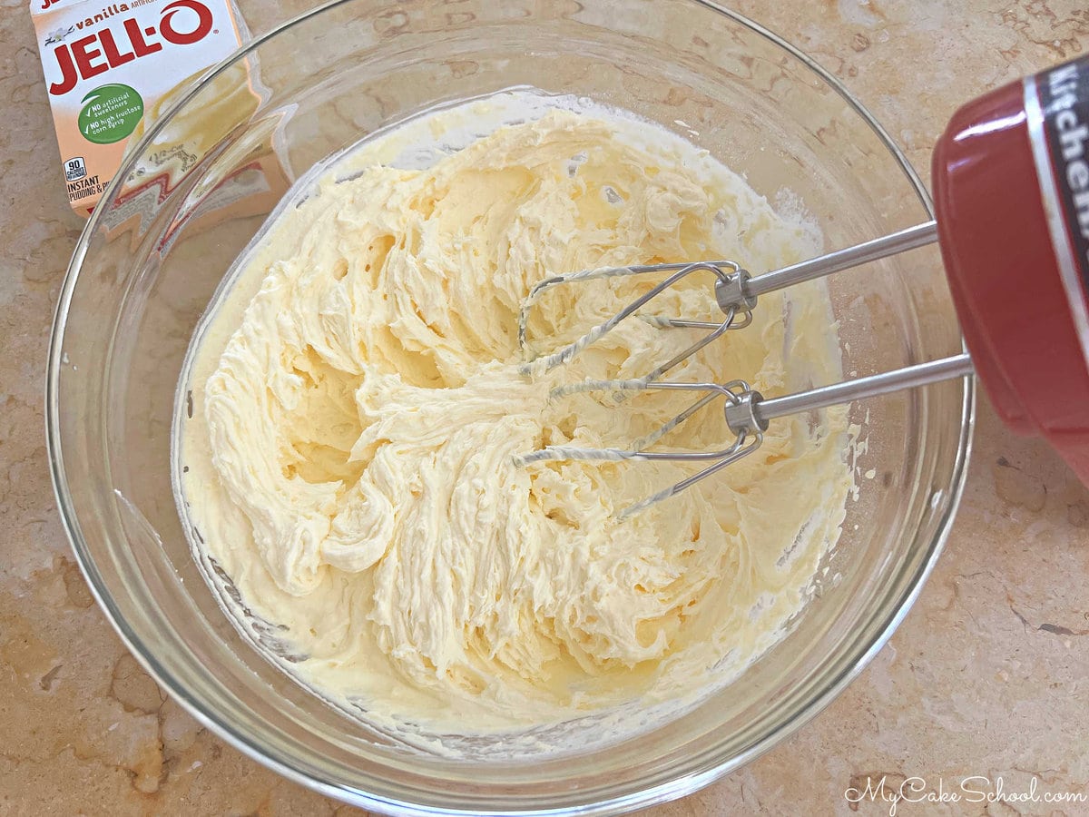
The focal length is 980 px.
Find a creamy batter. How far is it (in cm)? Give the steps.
Position in the image: (450, 408)
Edge pixels: (183, 484), (837, 375)
Size in the image = √((837 - 183)² + (484 - 375)²) = 663 px
Physical size ≈ 21.1 cm
Depth = focal length · physical size / size in the image = 980 · 21.1 / 663 = 31.2 cm
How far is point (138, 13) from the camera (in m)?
0.346
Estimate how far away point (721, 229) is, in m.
0.333
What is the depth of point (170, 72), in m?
0.343
